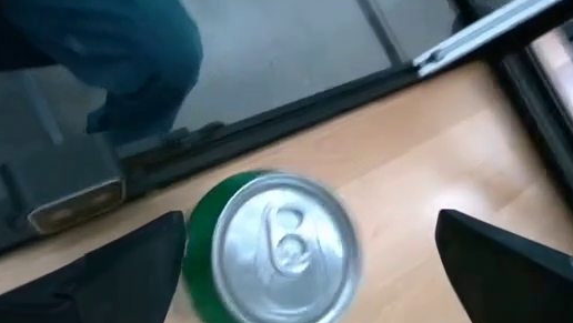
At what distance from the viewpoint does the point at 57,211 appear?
15.9 centimetres

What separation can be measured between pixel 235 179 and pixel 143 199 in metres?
0.118

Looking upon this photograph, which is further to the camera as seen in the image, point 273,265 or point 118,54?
point 118,54

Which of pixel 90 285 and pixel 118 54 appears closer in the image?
pixel 90 285

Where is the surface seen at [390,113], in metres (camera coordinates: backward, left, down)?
(-0.325, -0.092, -0.042)

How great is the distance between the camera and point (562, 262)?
0.079m

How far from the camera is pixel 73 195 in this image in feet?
0.504

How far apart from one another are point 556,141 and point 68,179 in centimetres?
46.3

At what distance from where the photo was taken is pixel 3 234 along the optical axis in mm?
179

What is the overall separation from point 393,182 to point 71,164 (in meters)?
0.237

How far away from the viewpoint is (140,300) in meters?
0.076

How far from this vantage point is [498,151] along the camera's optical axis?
14.87 inches

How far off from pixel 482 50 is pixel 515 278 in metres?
0.394

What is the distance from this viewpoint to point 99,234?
0.204 meters

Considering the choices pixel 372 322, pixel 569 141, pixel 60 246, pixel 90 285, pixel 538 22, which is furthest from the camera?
pixel 569 141

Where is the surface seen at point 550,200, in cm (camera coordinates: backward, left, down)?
(-39.3, -28.6, 4.2)

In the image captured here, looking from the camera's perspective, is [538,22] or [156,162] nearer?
[156,162]

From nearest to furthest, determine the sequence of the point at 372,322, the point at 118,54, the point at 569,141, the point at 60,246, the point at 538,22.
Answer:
the point at 60,246, the point at 372,322, the point at 538,22, the point at 569,141, the point at 118,54

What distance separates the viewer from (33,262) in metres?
0.187

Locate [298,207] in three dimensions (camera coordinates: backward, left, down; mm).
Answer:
(-125, -4, 16)

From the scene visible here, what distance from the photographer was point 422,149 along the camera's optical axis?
33.0cm

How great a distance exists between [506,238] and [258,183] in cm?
7.3

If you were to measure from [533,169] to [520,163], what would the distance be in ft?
0.068
